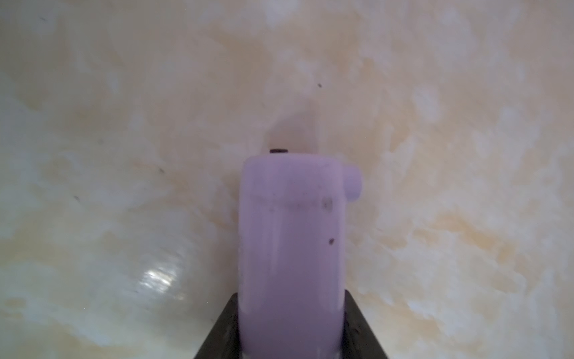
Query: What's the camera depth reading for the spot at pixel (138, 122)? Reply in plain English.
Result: Relative to the camera, the spot at pixel (138, 122) sits at a depth of 84 millimetres.
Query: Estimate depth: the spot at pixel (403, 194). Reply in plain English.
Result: The scene depth at the spot at pixel (403, 194) is 104 millimetres.
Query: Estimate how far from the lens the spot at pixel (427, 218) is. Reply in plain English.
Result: The spot at pixel (427, 218) has a depth from the camera of 108 millimetres.
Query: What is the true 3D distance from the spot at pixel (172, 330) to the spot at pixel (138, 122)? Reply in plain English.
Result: The Euclidean distance from the spot at pixel (172, 330) to the spot at pixel (138, 122) measures 79 millimetres.
